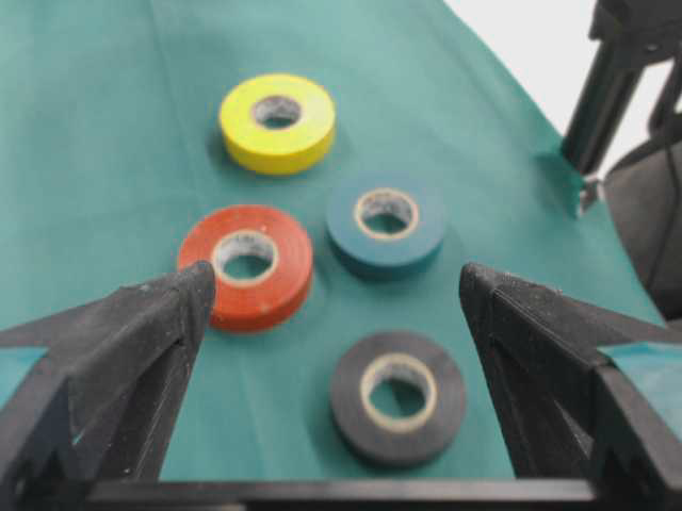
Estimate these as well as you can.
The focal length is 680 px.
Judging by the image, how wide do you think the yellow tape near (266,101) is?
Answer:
Probably around 7.4cm.
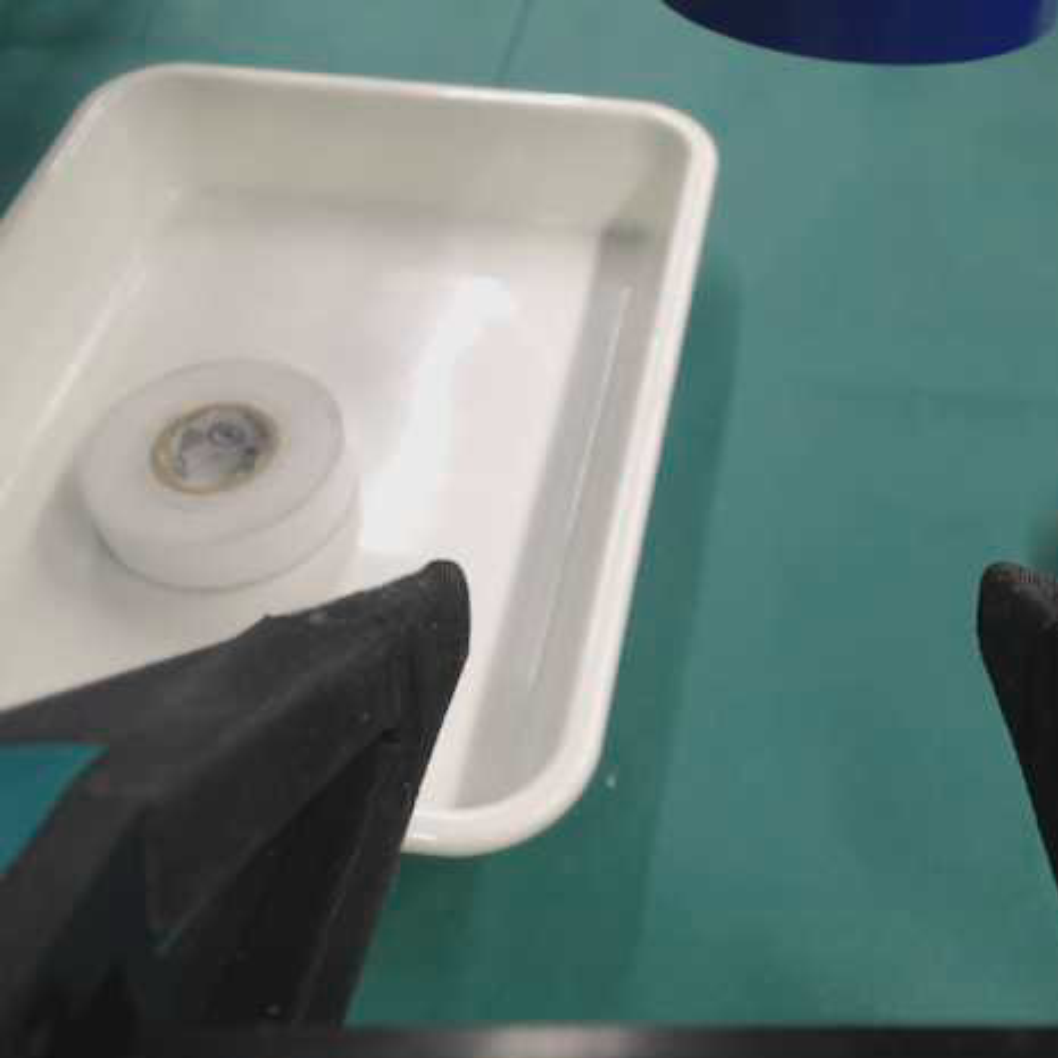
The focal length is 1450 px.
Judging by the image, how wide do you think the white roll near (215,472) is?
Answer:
Probably around 7.4cm.
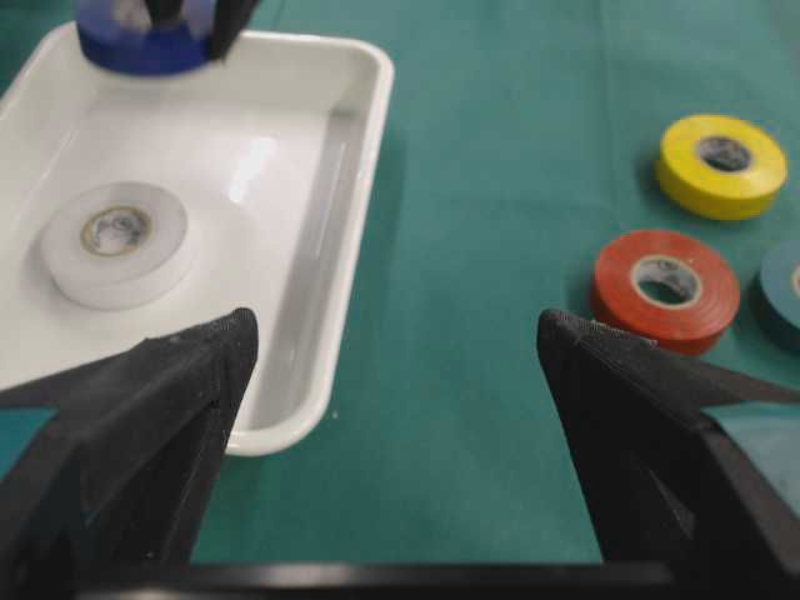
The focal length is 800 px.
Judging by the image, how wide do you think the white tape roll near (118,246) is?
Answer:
Probably around 7.5cm.
